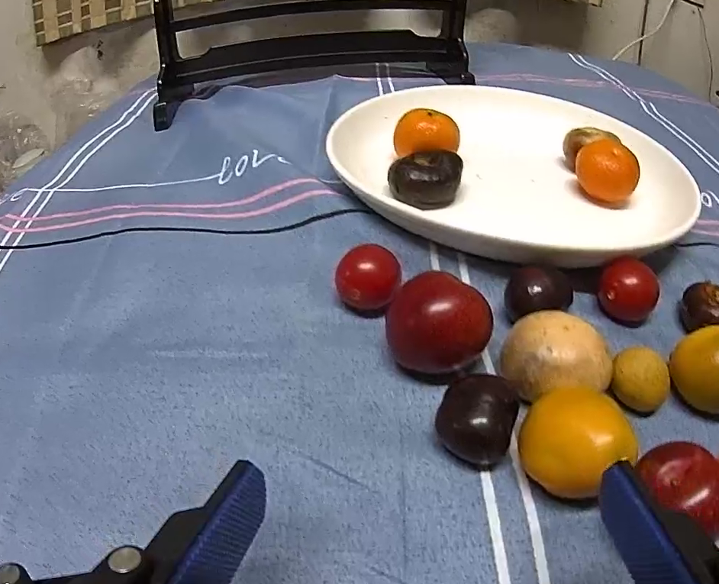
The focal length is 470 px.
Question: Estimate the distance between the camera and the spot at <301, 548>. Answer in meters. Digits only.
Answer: 0.134

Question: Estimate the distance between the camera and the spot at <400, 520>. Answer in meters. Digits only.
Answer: 0.140

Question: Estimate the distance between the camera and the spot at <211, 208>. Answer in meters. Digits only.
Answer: 0.297

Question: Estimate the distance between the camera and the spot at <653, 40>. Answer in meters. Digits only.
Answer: 0.999

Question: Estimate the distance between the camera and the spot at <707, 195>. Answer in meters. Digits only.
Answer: 0.302

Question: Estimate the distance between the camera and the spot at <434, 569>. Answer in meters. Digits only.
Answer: 0.126

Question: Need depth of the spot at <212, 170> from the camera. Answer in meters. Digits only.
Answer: 0.339

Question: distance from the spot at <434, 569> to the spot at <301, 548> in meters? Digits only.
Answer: 0.043

